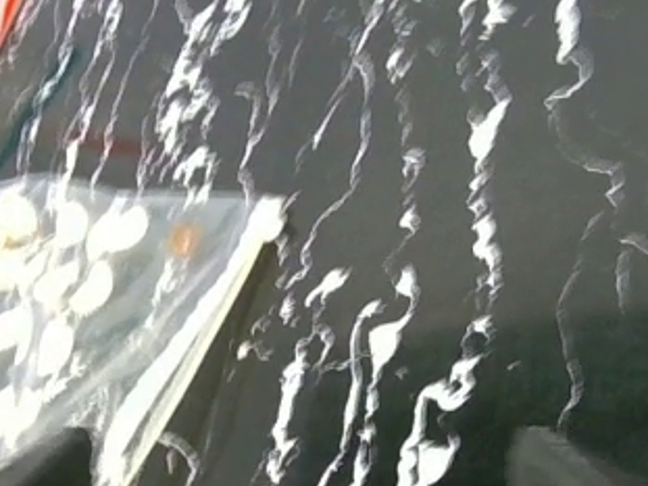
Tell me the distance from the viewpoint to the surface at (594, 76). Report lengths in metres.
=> 0.367 meters
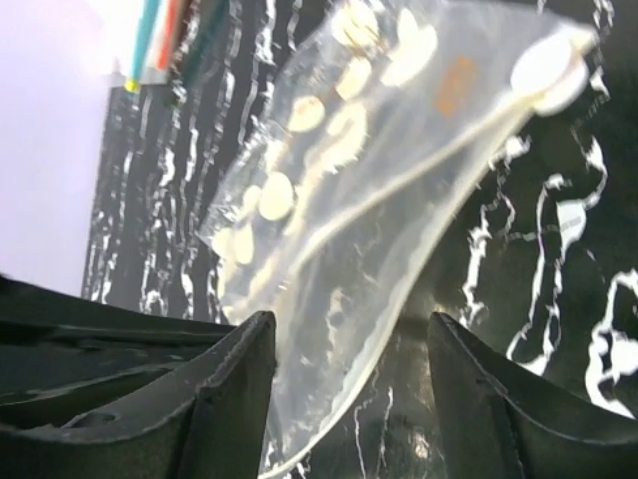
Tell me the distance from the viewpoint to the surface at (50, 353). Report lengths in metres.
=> 0.141 meters
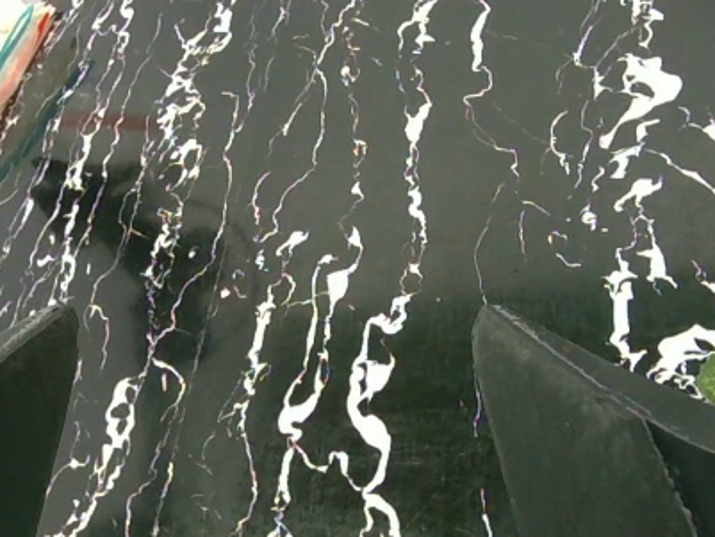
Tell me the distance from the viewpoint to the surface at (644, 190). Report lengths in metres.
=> 0.334 meters
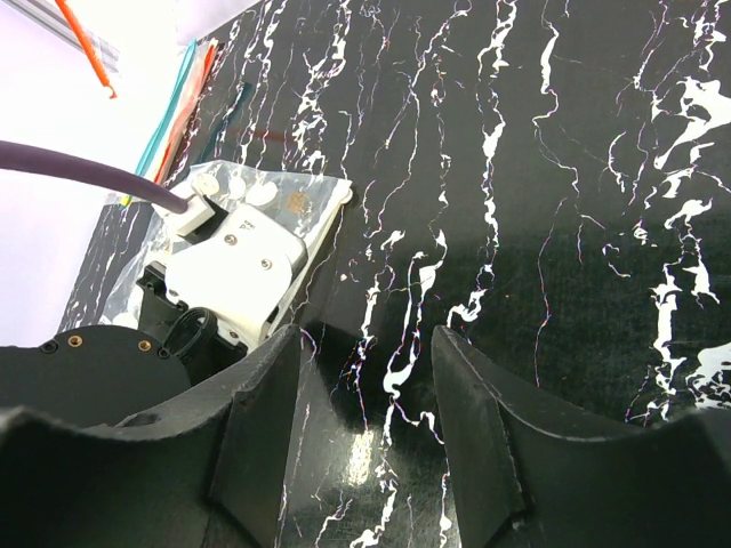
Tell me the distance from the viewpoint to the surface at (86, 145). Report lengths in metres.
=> 0.803 meters
